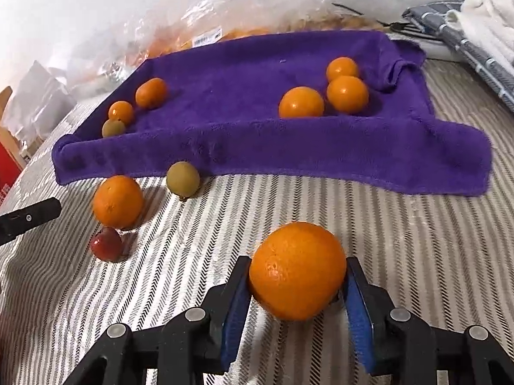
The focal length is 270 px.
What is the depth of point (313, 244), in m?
0.102
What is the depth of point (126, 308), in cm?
12.4
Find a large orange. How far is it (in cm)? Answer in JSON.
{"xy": [298, 267], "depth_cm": 9.7}
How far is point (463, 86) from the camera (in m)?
0.247
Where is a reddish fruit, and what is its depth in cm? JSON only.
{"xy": [107, 243], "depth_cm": 13.7}
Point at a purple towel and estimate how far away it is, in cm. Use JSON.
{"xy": [201, 129], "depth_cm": 16.6}
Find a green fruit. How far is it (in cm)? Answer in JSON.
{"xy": [182, 176], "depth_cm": 16.7}
